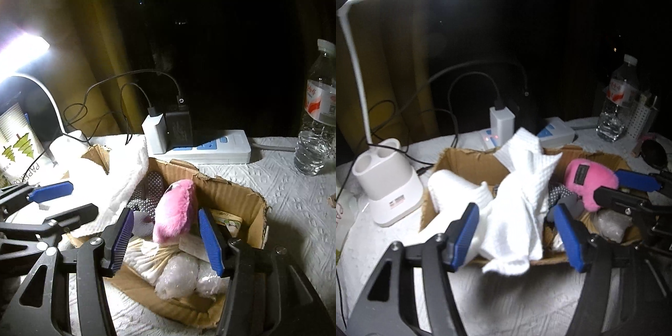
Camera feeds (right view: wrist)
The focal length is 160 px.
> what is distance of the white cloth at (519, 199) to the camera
14.8 centimeters
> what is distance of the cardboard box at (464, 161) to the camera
20.0 centimeters
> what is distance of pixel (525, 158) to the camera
15.8 centimeters
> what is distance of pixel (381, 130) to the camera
28.0 centimeters
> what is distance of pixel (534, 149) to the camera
17.0 centimeters
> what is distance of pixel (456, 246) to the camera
7.3 centimeters
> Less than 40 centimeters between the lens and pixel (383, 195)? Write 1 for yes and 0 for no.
1
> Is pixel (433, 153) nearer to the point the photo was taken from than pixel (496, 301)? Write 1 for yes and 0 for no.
0
